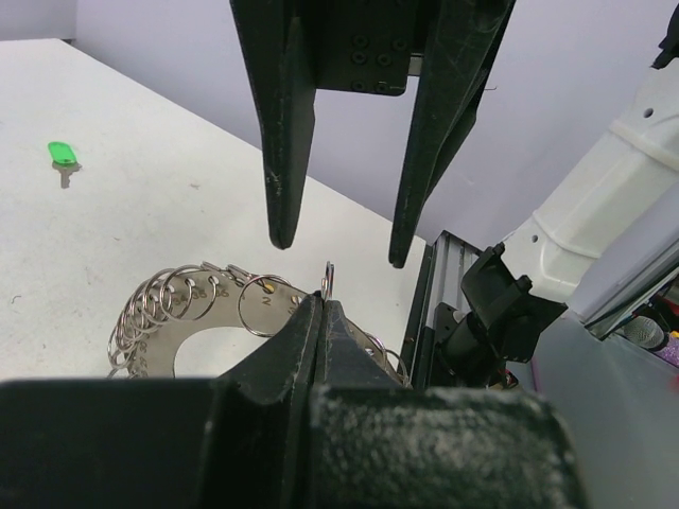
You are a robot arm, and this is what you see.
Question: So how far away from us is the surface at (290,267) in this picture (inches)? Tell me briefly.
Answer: The surface at (290,267) appears at a camera distance of 19.2 inches.

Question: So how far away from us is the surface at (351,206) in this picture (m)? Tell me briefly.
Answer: The surface at (351,206) is at a depth of 0.664 meters.

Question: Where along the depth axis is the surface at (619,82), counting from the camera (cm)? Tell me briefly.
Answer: The camera is separated from the surface at (619,82) by 54.3 centimeters.

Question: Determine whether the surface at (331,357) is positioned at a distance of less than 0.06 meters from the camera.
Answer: no

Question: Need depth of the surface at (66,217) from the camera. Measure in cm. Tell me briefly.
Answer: In camera coordinates, the surface at (66,217) has a depth of 40.5 centimeters.

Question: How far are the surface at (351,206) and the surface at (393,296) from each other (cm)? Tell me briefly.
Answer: Taking depth into account, the surface at (351,206) and the surface at (393,296) are 19.3 centimeters apart.

